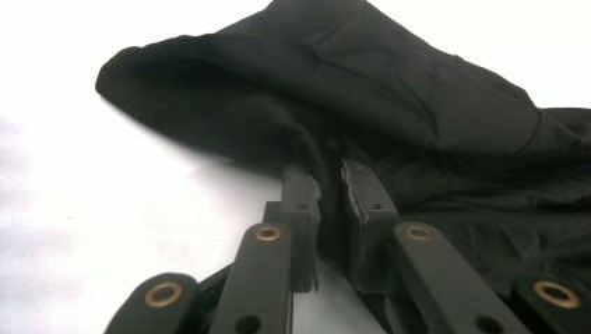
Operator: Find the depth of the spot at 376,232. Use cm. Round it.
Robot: 8 cm
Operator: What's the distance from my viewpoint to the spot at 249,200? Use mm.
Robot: 123 mm
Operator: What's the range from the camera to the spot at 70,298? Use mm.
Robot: 95 mm
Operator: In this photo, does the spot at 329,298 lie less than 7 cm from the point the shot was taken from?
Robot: nope
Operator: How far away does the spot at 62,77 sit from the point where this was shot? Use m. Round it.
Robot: 0.13 m
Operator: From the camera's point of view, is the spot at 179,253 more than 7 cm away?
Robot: yep
